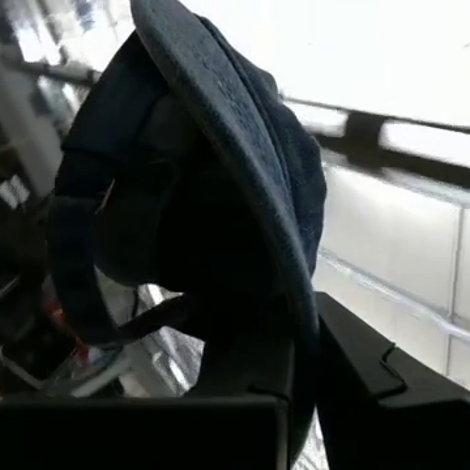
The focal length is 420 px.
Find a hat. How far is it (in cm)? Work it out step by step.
Location: (191, 189)
Edge pixels: (63, 162), (322, 212)
Apparent span = √((322 - 63)² + (212 - 162)²) = 264 px
Actual span ≈ 6.6 cm
Depth = focal length · actual span / apparent span = 420 · 6.6 / 264 = 10.5 cm
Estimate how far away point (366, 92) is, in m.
2.159
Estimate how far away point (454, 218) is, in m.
2.210
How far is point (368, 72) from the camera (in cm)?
209.0
